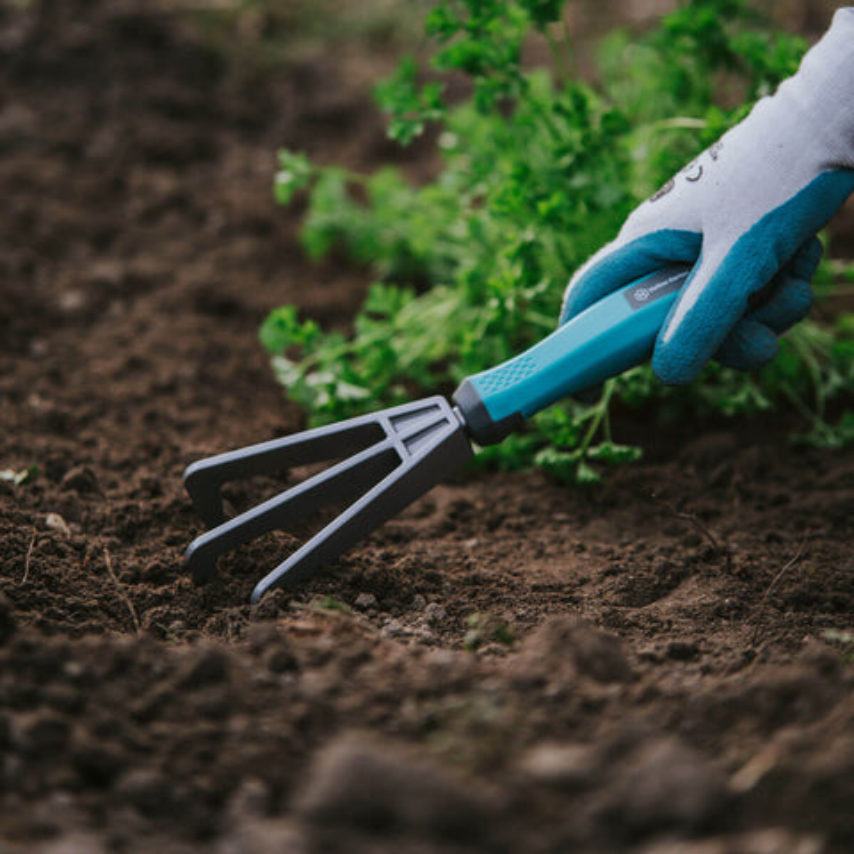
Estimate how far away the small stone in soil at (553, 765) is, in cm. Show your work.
Endpoints: (519, 763), (597, 766)
Real span ≈ 3.1 cm
Span in pixels = √((597 − 519)² + (766 − 763)²) = 78 px
Focal length ≈ 2330 px
Distance = focal length × real span / span in pixels = 2330 × 3.1 / 78 = 92.6 cm
